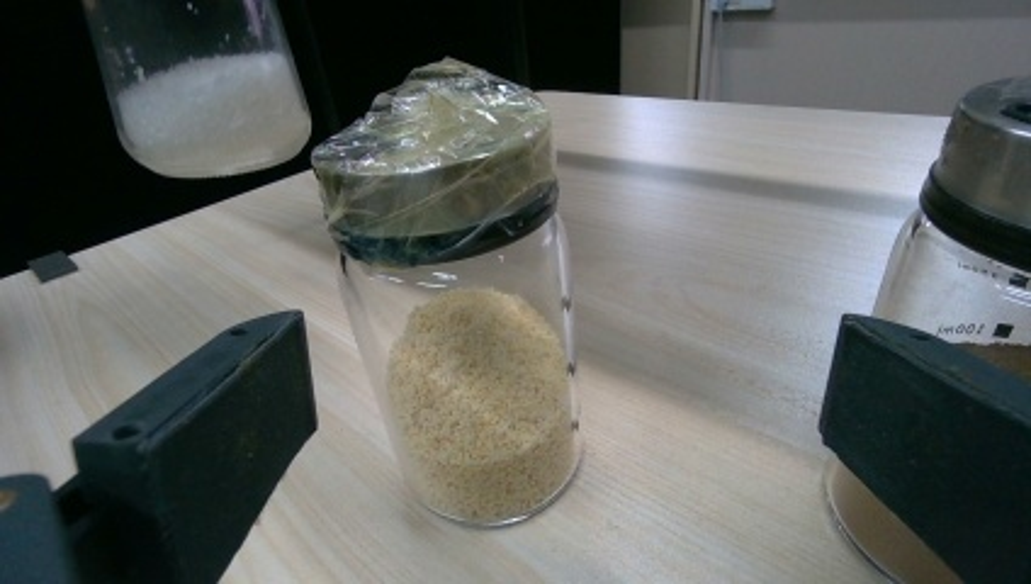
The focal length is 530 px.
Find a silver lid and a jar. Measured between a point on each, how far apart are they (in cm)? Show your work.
Silver lid: pixel (983, 166), depth ≈ 8.9 cm
Jar: pixel (438, 183), depth ≈ 10.2 cm
Gap in the image plane ≈ 9.4 cm
Depth gap = 10.2 - 8.9 = 1.3 cm
Straight-line distance = √(gap in the image plane² + depth gap²) = √(9.4² + 1.3²) = 9.5 cm
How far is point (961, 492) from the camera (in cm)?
6.5
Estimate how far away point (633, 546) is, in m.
0.146
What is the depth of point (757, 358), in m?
0.205
